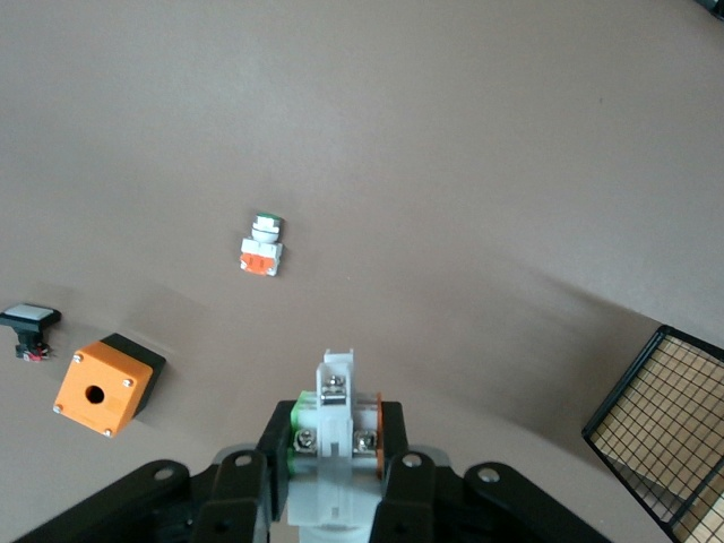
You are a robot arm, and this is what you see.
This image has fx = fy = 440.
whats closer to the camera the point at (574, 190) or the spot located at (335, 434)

The spot located at (335, 434)

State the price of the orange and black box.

Can't tell from the photo.

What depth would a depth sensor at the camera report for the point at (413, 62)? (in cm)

44.9 cm

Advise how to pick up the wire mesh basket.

Grip its black rim firmly.

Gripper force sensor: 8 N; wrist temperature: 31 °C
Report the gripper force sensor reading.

The gripper force sensor reads 8 N.

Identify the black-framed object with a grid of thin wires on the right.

A wire mesh basket.

